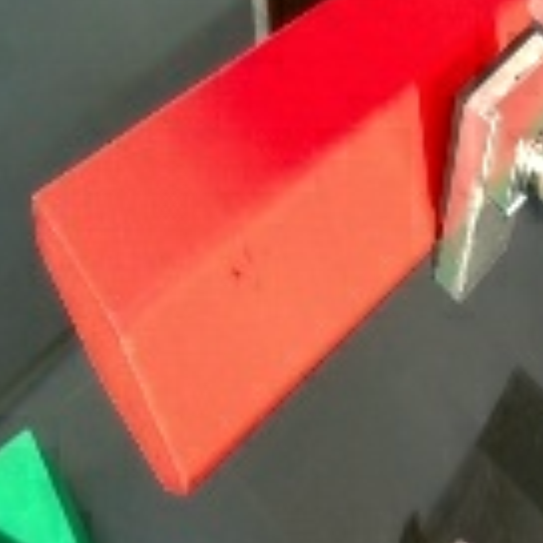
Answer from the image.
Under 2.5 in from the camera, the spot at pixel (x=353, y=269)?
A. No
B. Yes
A
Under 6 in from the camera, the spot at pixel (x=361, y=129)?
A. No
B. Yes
B
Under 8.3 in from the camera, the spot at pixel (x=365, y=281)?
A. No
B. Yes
B
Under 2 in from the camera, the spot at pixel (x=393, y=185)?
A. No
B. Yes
A
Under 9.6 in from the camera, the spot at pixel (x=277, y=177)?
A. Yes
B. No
A
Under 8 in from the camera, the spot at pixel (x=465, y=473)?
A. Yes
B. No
B
